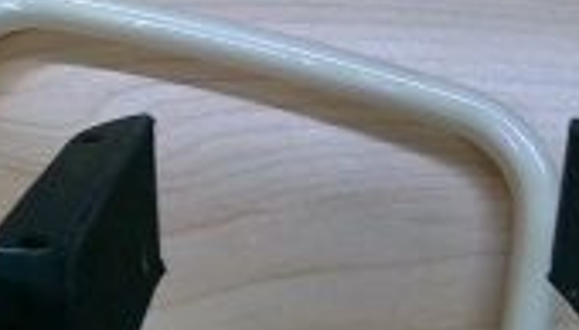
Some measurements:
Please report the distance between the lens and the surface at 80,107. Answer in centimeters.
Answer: 18.9 cm
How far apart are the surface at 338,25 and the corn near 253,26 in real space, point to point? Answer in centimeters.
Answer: not in view
